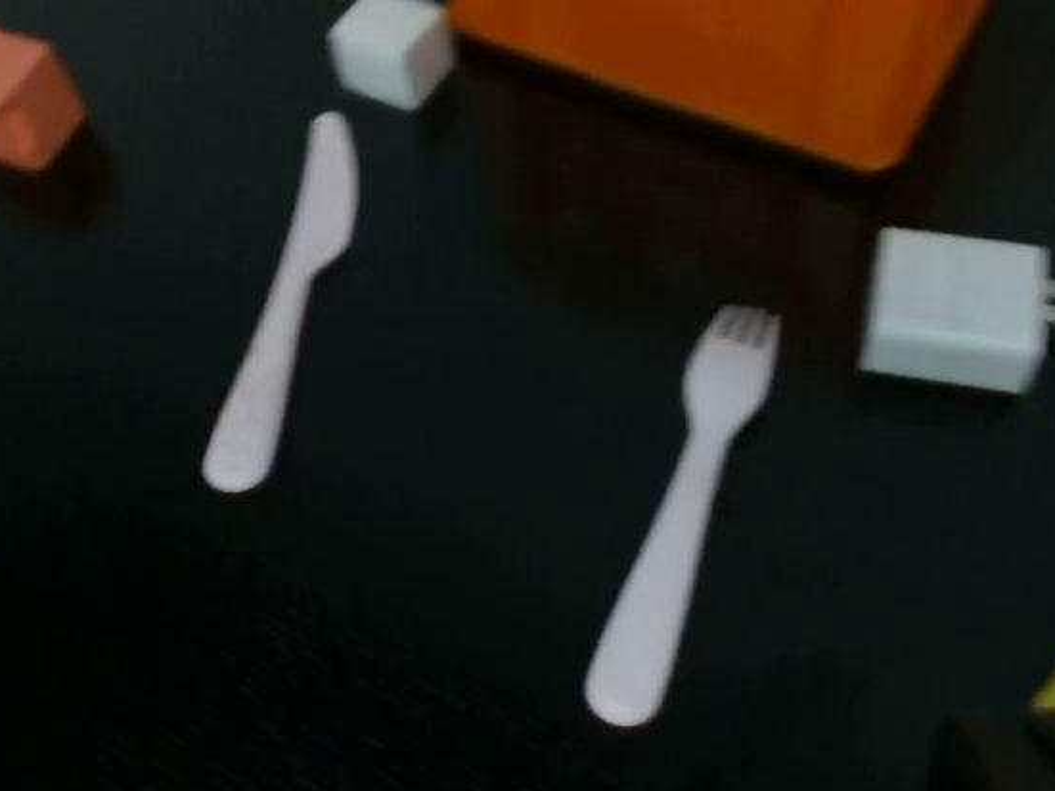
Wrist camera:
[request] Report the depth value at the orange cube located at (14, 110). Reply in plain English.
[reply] The depth of the orange cube located at (14, 110) is 0.446 metres.
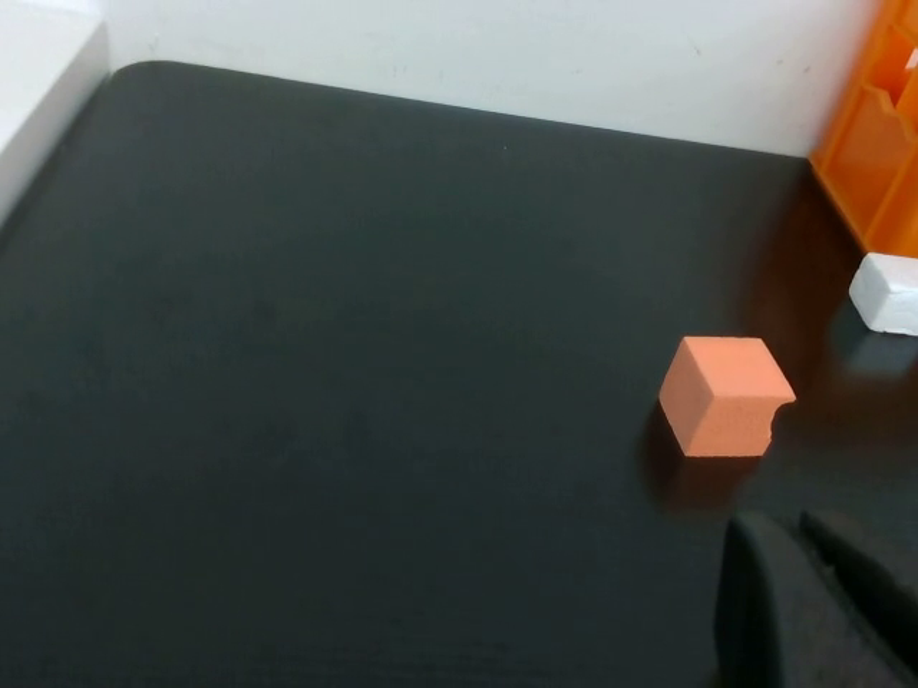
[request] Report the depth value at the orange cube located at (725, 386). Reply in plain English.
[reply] The depth of the orange cube located at (725, 386) is 0.369 metres.
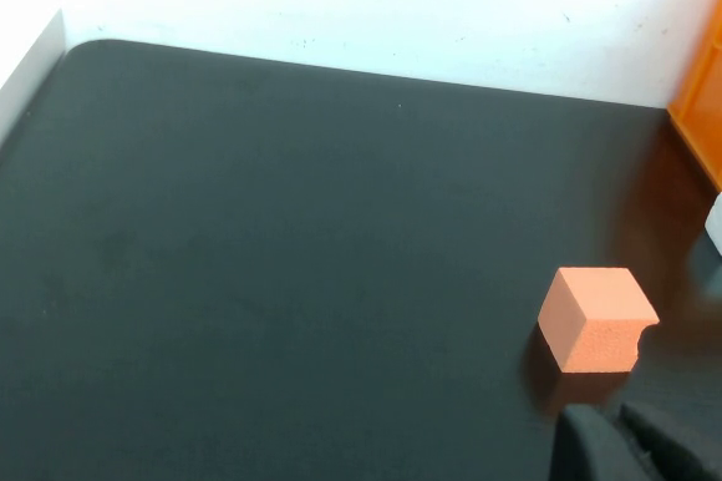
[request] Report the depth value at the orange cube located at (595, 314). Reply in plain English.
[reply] The depth of the orange cube located at (595, 314) is 0.364 metres.
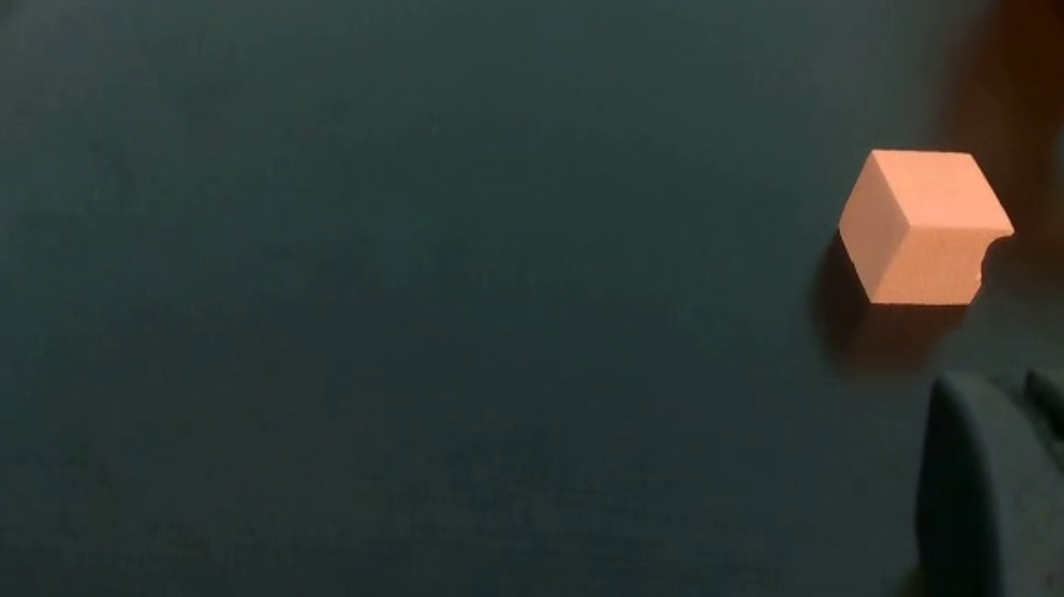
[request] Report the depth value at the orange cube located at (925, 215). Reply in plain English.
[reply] The depth of the orange cube located at (925, 215) is 0.368 metres.
